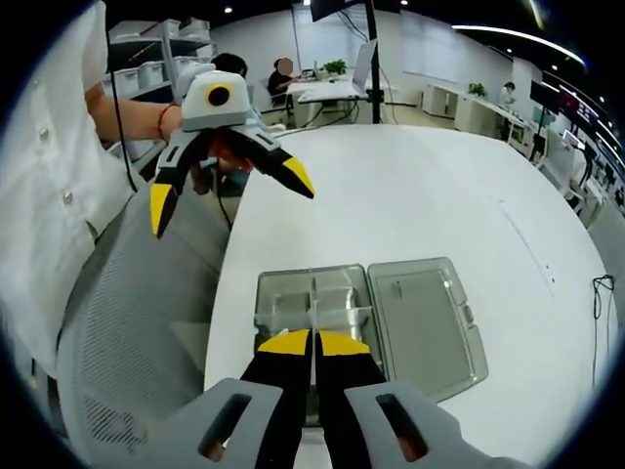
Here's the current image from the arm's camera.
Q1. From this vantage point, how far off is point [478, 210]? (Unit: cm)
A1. 31.5 centimeters

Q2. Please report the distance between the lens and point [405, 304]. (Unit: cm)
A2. 19.8 centimeters

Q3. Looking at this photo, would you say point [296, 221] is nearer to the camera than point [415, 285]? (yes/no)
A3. No

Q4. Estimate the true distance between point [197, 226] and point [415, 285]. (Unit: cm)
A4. 32.1 centimeters

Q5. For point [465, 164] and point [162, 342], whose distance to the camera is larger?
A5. Point [465, 164]

